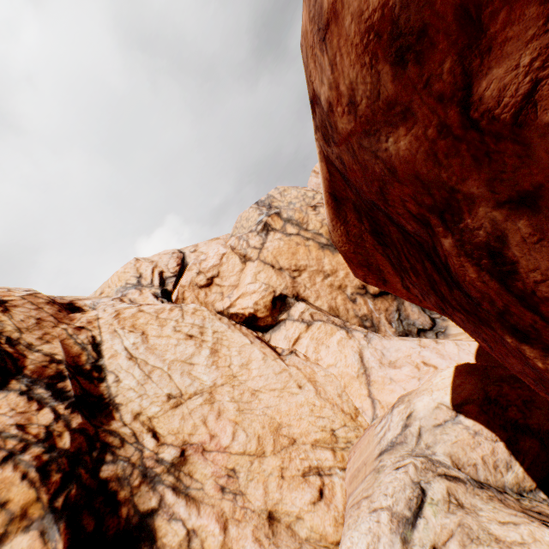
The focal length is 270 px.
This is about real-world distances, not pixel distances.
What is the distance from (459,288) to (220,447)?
13019 mm

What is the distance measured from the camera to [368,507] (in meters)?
7.68

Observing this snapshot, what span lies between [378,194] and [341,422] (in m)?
14.0

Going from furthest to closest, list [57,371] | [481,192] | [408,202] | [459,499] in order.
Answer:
[57,371]
[459,499]
[408,202]
[481,192]

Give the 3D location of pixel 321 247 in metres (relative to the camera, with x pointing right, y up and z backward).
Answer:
(4.14, 2.39, -24.30)

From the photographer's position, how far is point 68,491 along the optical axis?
9.14 metres

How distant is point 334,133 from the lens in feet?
8.39

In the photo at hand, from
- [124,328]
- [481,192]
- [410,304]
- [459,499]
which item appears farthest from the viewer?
[410,304]

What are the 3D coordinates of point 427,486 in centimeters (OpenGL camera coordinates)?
(426, -591, -764)

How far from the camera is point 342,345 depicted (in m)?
17.1

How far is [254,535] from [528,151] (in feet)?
42.3

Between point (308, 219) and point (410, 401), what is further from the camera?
point (308, 219)

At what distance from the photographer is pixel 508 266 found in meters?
1.94

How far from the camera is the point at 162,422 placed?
1305 centimetres

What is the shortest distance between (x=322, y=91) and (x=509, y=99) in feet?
4.81

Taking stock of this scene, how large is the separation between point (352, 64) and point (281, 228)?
2366 centimetres

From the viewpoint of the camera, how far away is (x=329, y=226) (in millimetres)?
4699

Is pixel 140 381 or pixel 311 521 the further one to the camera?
pixel 140 381

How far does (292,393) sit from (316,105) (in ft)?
48.3

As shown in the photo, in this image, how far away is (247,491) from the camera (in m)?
10.9

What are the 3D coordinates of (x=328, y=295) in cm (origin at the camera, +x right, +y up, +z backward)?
(433, -170, -2219)

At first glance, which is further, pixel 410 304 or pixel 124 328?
pixel 410 304

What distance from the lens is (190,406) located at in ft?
46.4
